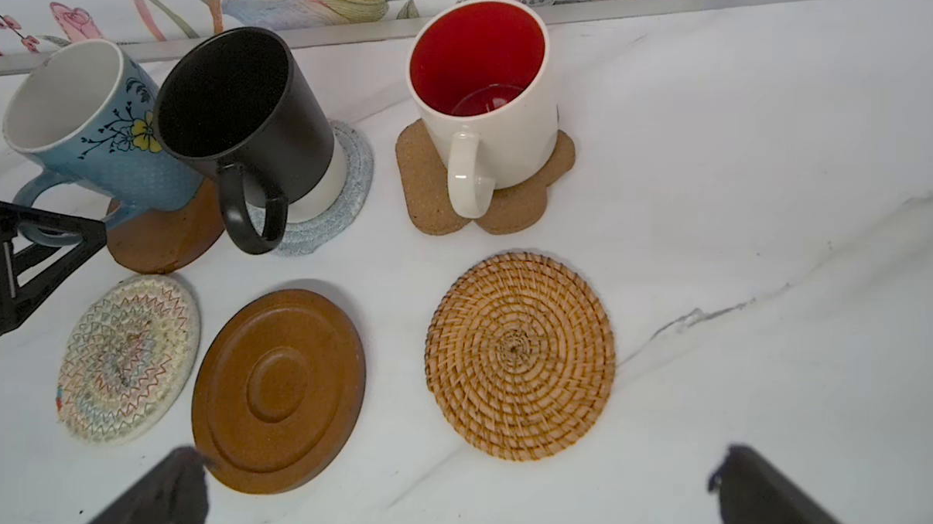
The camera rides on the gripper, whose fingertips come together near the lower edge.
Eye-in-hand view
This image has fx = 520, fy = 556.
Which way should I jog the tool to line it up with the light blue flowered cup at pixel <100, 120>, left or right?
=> left
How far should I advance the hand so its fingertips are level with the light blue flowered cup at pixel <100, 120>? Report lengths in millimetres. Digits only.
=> 222
